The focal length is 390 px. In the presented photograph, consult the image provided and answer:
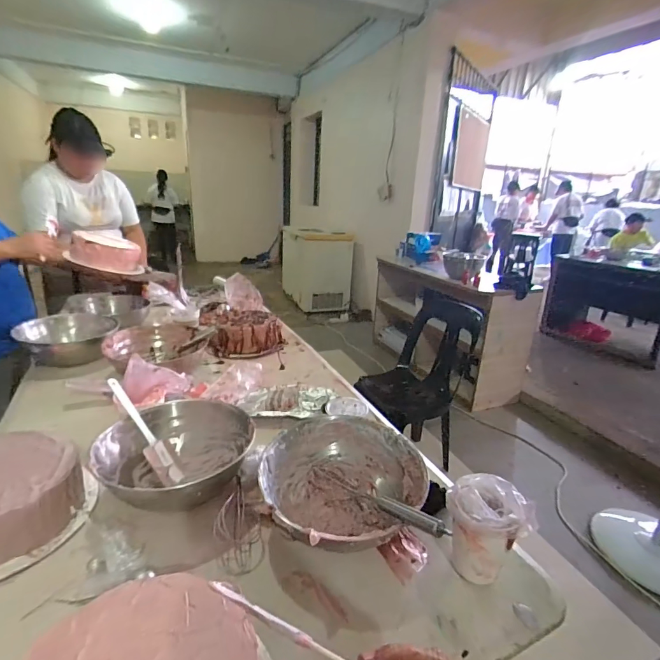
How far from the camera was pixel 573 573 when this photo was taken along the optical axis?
52.85 inches

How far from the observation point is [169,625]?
1.188 feet

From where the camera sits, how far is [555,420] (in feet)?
6.721

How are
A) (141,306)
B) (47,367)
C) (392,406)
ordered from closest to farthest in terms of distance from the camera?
(47,367) → (141,306) → (392,406)

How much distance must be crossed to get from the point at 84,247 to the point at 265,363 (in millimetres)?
700

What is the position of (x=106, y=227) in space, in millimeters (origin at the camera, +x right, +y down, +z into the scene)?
(-1046, -479, 1830)

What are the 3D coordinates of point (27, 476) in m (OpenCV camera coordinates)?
(-0.414, 0.200, 0.534)

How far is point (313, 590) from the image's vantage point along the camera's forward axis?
48.5 cm

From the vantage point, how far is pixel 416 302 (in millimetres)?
2879

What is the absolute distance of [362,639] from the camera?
437 millimetres

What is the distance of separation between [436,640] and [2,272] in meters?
1.435

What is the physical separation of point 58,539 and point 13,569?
0.172ft

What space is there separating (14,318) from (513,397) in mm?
2304

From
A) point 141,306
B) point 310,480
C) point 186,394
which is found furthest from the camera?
point 141,306

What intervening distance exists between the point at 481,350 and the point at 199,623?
2.071 metres

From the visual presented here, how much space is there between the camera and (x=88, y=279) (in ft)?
5.694

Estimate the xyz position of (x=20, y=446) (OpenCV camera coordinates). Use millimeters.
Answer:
(-466, 176, 589)

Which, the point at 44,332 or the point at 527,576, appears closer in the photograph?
the point at 527,576

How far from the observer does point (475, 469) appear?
2.290 meters

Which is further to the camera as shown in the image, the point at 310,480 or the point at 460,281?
the point at 460,281

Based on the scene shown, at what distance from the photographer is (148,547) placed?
0.529 m

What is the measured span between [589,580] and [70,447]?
5.258 feet

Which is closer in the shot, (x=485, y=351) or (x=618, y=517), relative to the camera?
(x=618, y=517)
